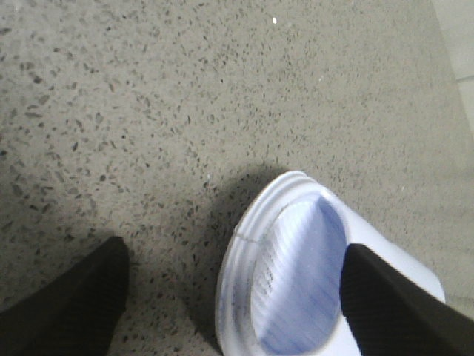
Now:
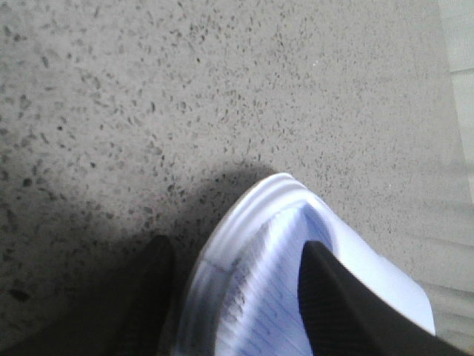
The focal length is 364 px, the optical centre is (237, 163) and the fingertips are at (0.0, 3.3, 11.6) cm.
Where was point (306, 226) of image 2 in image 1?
[322, 219]
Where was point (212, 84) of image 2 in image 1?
[233, 100]
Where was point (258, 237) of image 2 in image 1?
[280, 223]
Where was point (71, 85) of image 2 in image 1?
[130, 104]
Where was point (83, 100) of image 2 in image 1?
[138, 115]
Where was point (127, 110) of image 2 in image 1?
[170, 123]
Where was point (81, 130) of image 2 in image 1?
[138, 138]
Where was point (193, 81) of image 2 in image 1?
[219, 98]
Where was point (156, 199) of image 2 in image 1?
[195, 193]
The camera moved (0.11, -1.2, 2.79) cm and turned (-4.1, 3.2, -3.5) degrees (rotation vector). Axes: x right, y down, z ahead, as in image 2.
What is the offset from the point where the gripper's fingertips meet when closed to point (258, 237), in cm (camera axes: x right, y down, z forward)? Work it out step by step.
Match in image 1: (280, 223)
Lens distortion: small
With the camera's turn undone = (280, 223) rotated by (4.1, -3.2, 3.5) degrees = (256, 198)
Shift in y = 198 − 237 = -39 px
Pixels from centre = 198 − 163 = 35 px
Depth = (focal length × move down − pixels from centre × move ahead) ÷ shift = (364 × (-1.2) − 35 × 2.79) ÷ (-39) = (-436.8 − 97.65) ÷ (-39) = -534.45 ÷ (-39) = 13.7 cm
Right of the camera = (x − centre x) × depth ÷ focal length = (258 − 237) × 13.7 ÷ 364 = 0.8 cm
Down from the camera = (y − centre y) × depth ÷ focal length = (237 − 163) × 13.7 ÷ 364 = 2.8 cm
Offset = (right, down, depth) − fingertips = (0.8, 2.8, 13.7) − (0.0, 3.3, 11.6) = (0.8, -0.5, 2.1) cm
Would the fingertips close on that exact spot? no
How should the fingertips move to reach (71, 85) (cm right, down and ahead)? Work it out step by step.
Match in image 1: (130, 104)
Lens distortion: small
With the camera's turn undone = (130, 104) rotated by (4.1, -3.2, 3.5) degrees = (110, 68)
Shift in x = 110 − 71 = 39 px
Pixels from centre = 110 − 237 = -127 px
Depth = (focal length × move right − pixels from centre × move ahead) ÷ shift = (364 × 0.11 − (-127) × 2.79) ÷ 39 = (40.04 − (-354.33)) ÷ 39 = 394.37 ÷ 39 = 10.1 cm
Right of the camera = (x − centre x) × depth ÷ focal length = (71 − 237) × 10.1 ÷ 364 = -4.6 cm
Down from the camera = (y − centre y) × depth ÷ focal length = (85 − 163) × 10.1 ÷ 364 = -2.2 cm
Offset = (right, down, depth) − fingertips = (-4.6, -2.2, 10.1) − (0.0, 3.3, 11.6) = (-4.6, -5.5, -1.5) cm
Would the fingertips close on that exact spot? no
